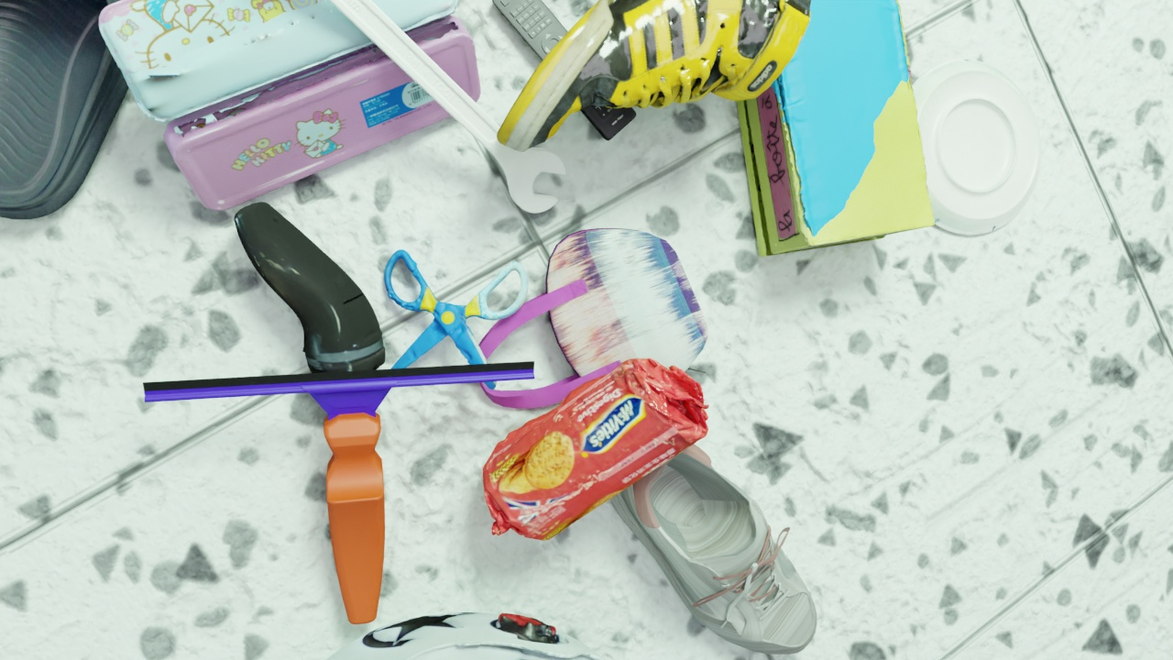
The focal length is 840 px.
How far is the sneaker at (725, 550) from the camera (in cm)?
64.6
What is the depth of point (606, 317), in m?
0.599
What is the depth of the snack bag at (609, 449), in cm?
59.9
